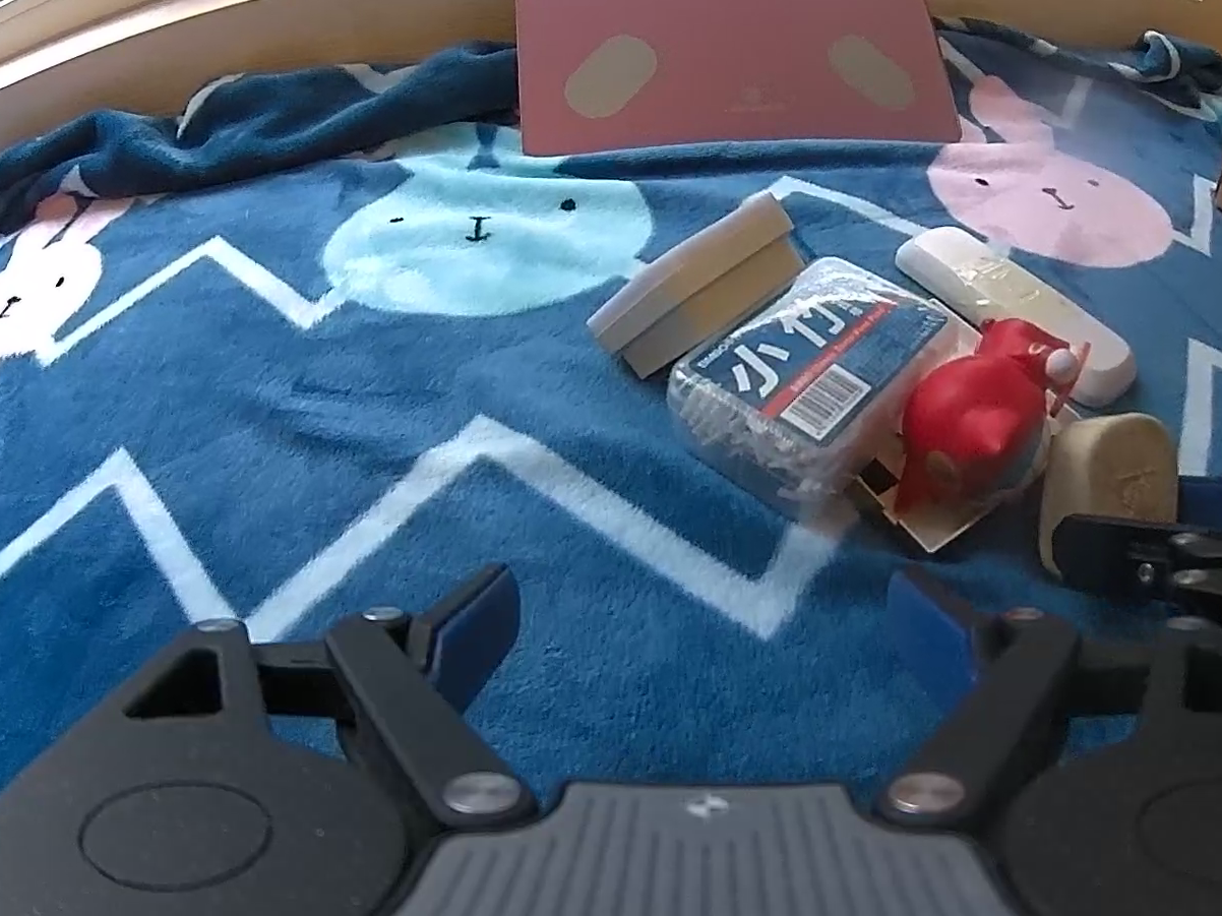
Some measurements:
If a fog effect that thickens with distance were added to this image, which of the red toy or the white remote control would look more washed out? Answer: the white remote control
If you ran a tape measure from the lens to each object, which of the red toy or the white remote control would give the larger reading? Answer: the white remote control
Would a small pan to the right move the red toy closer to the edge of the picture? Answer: no
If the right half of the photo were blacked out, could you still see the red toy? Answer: no
